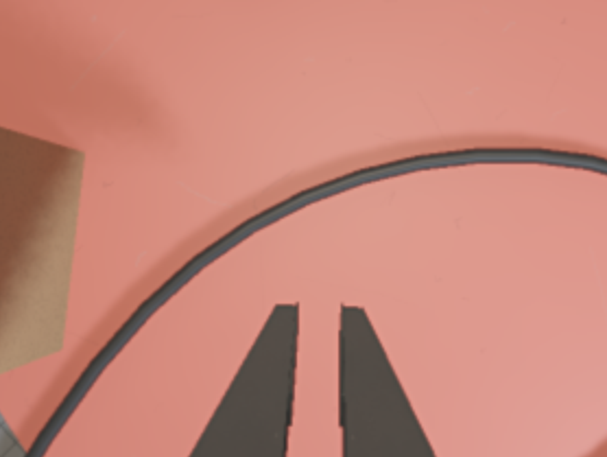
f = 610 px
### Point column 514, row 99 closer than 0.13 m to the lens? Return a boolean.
false

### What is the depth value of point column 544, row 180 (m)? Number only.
0.204

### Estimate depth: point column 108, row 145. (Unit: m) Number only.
0.218

